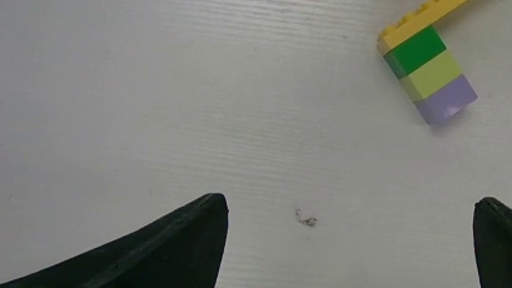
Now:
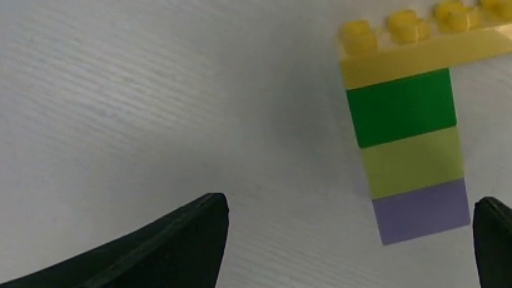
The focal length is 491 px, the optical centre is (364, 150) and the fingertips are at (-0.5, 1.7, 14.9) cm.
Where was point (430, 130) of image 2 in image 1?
[436, 55]
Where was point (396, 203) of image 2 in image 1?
[434, 98]
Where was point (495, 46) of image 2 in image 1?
[447, 6]
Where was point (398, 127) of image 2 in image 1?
[420, 58]
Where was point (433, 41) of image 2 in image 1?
[420, 14]
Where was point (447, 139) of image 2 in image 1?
[446, 56]
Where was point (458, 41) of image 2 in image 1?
[431, 10]
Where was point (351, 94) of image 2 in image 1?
[392, 51]
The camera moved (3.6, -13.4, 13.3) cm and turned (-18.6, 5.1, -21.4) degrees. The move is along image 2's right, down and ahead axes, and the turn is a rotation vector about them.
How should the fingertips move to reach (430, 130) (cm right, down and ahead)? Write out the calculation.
Match in image 1: (436, 55)
Lens distortion: small
Corrected for the turn = (436, 55) rotated by (18.6, -5.1, 21.4) degrees = (462, -92)
Shift in y = -92 − 130 = -222 px
Pixels from centre = -92 − 150 = -242 px
Depth = (focal length × move down − pixels from centre × move ahead) / shift = (491 × (-13.4) − (-242) × 13.3) / (-222) = (-6579.4 − (-3218.6)) / (-222) = -3360.8 / (-222) = 15.1 cm
Right of the camera = (x − centre x) × depth / focal length = (430 − 364) × 15.1 / 491 = 2.0 cm
Down from the camera = (y − centre y) × depth / focal length = (130 − 150) × 15.1 / 491 = -0.6 cm
Offset = (right, down, depth) − fingertips = (2.0, -0.6, 15.1) − (-0.5, 1.7, 14.9) = (2.5, -2.3, 0.2) cm
If I closed now, would that point be between the fingertips? no
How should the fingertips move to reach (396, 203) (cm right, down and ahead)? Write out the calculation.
Match in image 1: (434, 98)
Lens distortion: small
Corrected for the turn = (434, 98) rotated by (18.6, -5.1, 21.4) degrees = (441, -45)
Shift in y = -45 − 203 = -248 px
Pixels from centre = -45 − 150 = -195 px
Depth = (focal length × move down − pixels from centre × move ahead) / shift = (491 × (-13.4) − (-195) × 13.3) / (-248) = (-6579.4 − (-2593.5)) / (-248) = -3985.9 / (-248) = 16.1 cm
Right of the camera = (x − centre x) × depth / focal length = (396 − 364) × 16.1 / 491 = 1.0 cm
Down from the camera = (y − centre y) × depth / focal length = (203 − 150) × 16.1 / 491 = 1.7 cm
Offset = (right, down, depth) − fingertips = (1.0, 1.7, 16.1) − (-0.5, 1.7, 14.9) = (1.5, 0.0, 1.2) cm
If I closed now, would that point be between the fingertips? maybe
